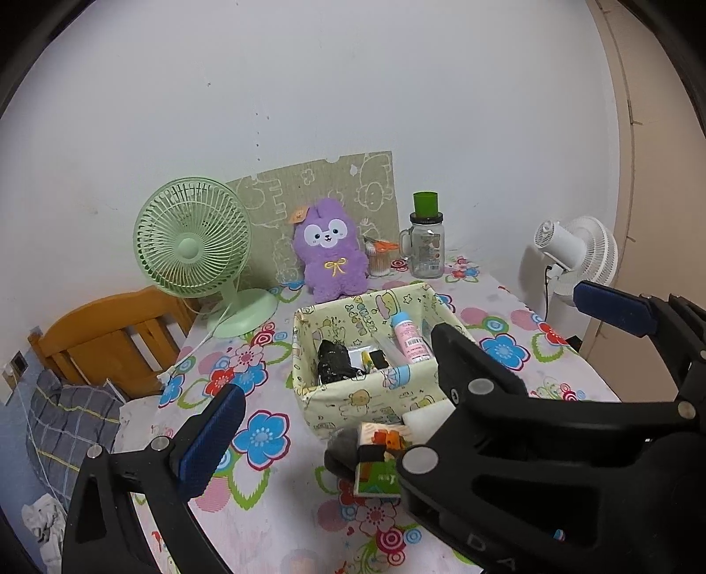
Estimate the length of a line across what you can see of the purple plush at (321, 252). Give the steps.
Physical span: about 12.3 cm
Edges: (301, 259), (356, 241)
Span in the image = sqrt((356 - 301)^2 + (259 - 241)^2) = 58 px
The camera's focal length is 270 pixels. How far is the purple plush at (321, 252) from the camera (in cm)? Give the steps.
Depth = focal length * physical span / span in the image = 270 * 12.3 / 58 = 57.3 cm
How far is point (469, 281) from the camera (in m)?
0.559
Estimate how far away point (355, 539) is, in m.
0.195
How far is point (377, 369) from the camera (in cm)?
31.9
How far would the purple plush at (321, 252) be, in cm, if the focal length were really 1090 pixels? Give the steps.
Depth = focal length * physical span / span in the image = 1090 * 12.3 / 58 = 231.2 cm
